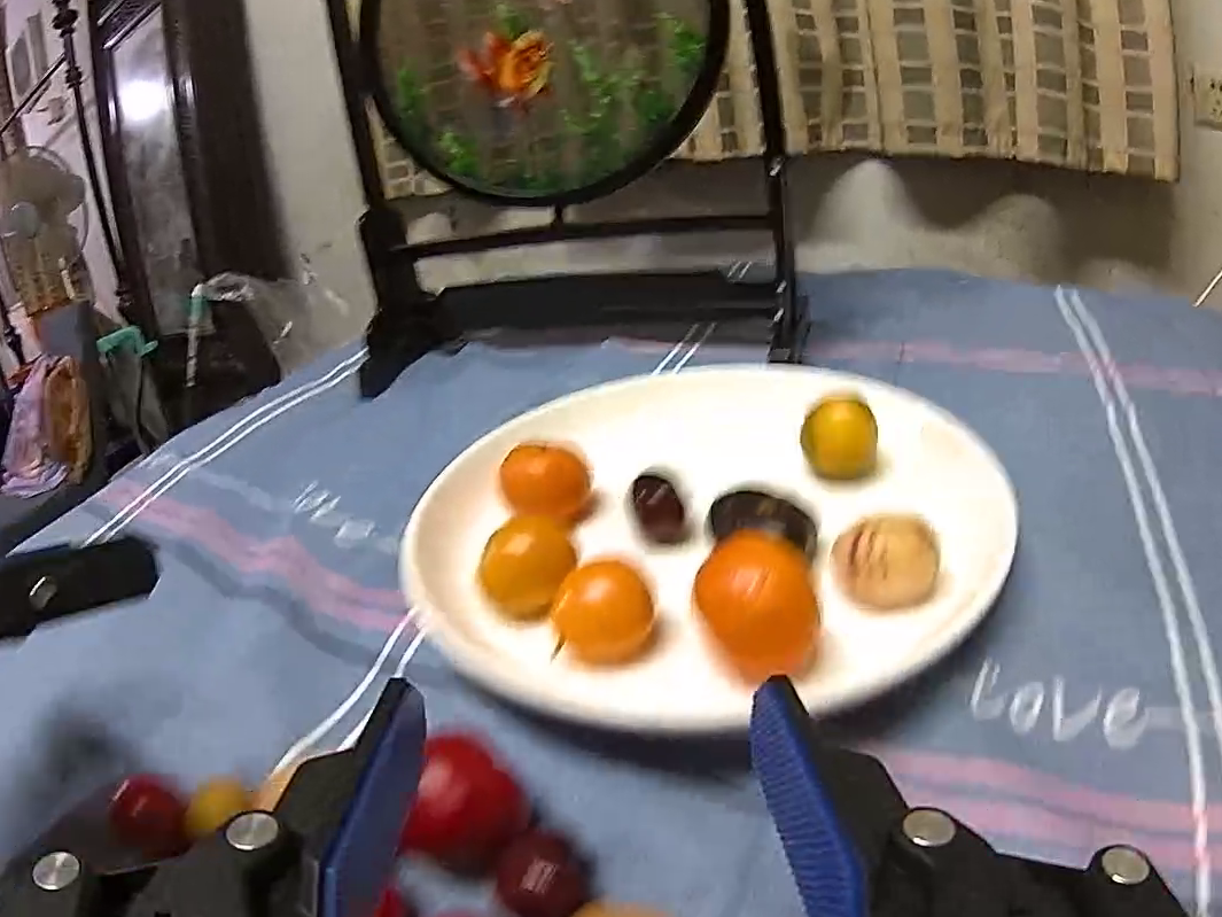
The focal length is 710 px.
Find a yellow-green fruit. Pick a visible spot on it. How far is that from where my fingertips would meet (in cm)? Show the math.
Where the fingertips would meet: pixel (599, 708), depth ≈ 12.9 cm
Yellow-green fruit: pixel (840, 434), depth ≈ 31.1 cm
Ahead = object depth - fingertip depth = 31.1 - 12.9 = 18.2 cm
Right of the fingertips ≈ 11.3 cm
Down from the fingertips ≈ -7.3 cm
Distance = sqrt(ahead^2 + right^2 + down^2) = sqrt(18.2^2 + 11.3^2 + (-7.3)^2) = 22.6 cm
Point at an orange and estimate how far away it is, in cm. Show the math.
Position in the image: (757, 599)
Edge pixels: (700, 618), (815, 591)
Apparent span = sqrt((815 - 700)^2 + (618 - 591)^2) = 118 px
Actual span ≈ 3.7 cm
Depth = focal length * actual span / apparent span = 710 * 3.7 / 118 = 22.3 cm
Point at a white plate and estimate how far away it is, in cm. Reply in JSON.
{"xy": [718, 429], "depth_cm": 37.2}
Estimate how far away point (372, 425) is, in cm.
50.8
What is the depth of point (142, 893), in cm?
6.4
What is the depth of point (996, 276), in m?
0.916
